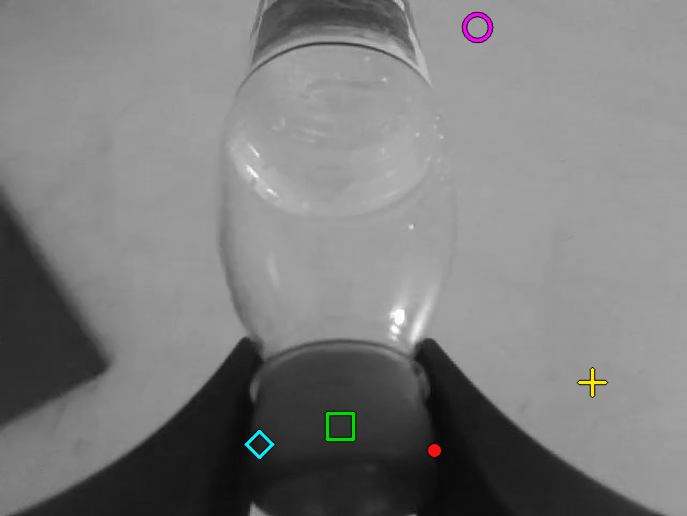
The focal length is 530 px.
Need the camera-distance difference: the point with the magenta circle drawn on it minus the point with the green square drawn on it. Estimated 0.256 metres.
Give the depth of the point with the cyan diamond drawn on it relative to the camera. 0.078 metres from the camera.
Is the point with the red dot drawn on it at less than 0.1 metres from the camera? Yep
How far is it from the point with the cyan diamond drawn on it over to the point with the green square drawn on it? ~0.012 metres
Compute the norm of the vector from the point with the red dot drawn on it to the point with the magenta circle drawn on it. About 0.310 metres, straight-line.
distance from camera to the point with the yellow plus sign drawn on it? 0.314 metres or so.
